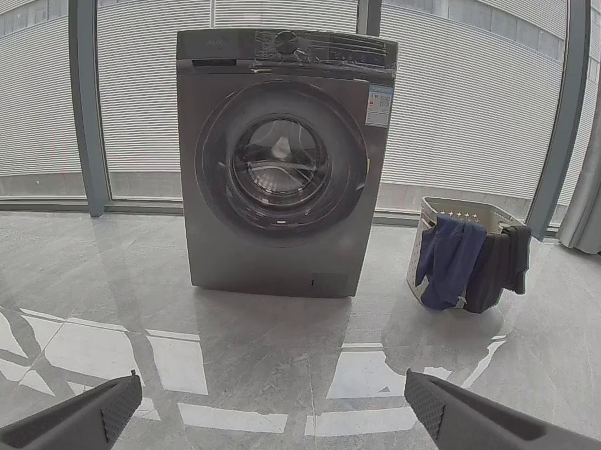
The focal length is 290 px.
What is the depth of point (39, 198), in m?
1.66
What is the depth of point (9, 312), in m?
0.80
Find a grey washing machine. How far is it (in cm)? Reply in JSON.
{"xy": [284, 114], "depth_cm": 72.2}
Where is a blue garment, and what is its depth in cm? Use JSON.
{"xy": [451, 245], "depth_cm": 77.9}
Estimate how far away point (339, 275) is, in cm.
93.9
